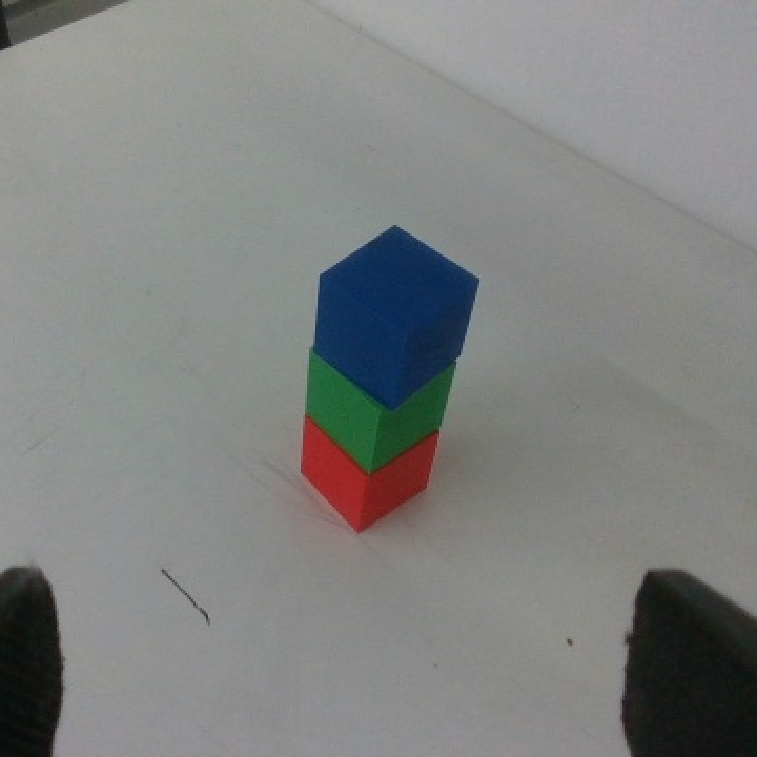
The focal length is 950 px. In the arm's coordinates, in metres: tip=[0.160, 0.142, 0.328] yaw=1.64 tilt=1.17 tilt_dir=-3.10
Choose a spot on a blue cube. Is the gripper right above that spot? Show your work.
Blue cube: pixel (396, 293)
Going straight down, the gripper lands: below the image
Gap right in the image ≈ 0.045 m
Gap up in the image ≈ 0.262 m
Image right, in the arm's axes = (cos(yaw), sin(yaw)) = (cos(1.64), sin(1.64)) = (-0.069, 0.998)
Image up, in the arm's axes = (-sin(yaw), cos(yaw)) = (-0.998, -0.069)
Move = gap right × image right + gap up × image up = 0.045 × (-0.069, 0.998) + 0.262 × (-0.998, -0.069) = (-0.265, 0.027) m
Goal = tip + move = (0.160, 0.142) + (-0.265, 0.027) = (-0.105, 0.169) m
Length of the move = √((-0.265)² + 0.027²) = 0.266 m
Lined up (within 0.02 m)? 0.266 ≥ 0.02, so no
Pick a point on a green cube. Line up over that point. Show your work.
Green cube: pixel (373, 430)
Going straight down, the gripper lands: below the image
Gap right in the image ≈ 0.041 m
Gap up in the image ≈ 0.245 m
Image right, in the arm's axes = (cos(yaw), sin(yaw)) = (cos(1.64), sin(1.64)) = (-0.069, 0.998)
Image up, in the arm's axes = (-sin(yaw), cos(yaw)) = (-0.998, -0.069)
Move = gap right × image right + gap up × image up = 0.041 × (-0.069, 0.998) + 0.245 × (-0.998, -0.069) = (-0.247, 0.024) m
Goal = tip + move = (0.160, 0.142) + (-0.247, 0.024) = (-0.087, 0.166) m
Length of the move = √((-0.247)² + 0.024²) = 0.248 m
Already lined up (within 0.02 m)? 0.248 ≥ 0.02, so no
